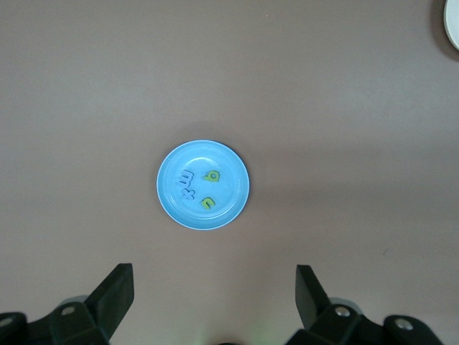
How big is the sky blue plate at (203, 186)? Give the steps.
True size ≈ 19.9 cm
Edge pixels: (157, 185), (249, 185)
Size in the image = 249 - 157 = 92 px
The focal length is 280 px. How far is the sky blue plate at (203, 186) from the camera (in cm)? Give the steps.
Depth = focal length × true size / size in the image = 280 × 19.9 / 92 = 60.6 cm
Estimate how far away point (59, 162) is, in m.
0.609
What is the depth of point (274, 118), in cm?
60.1
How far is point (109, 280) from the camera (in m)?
0.129
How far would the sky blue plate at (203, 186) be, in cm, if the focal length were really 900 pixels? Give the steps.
Depth = focal length × true size / size in the image = 900 × 19.9 / 92 = 194.7 cm
